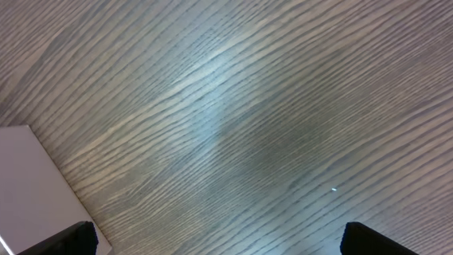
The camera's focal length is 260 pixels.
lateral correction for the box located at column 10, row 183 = Left by 20.2 cm
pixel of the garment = Garment not found
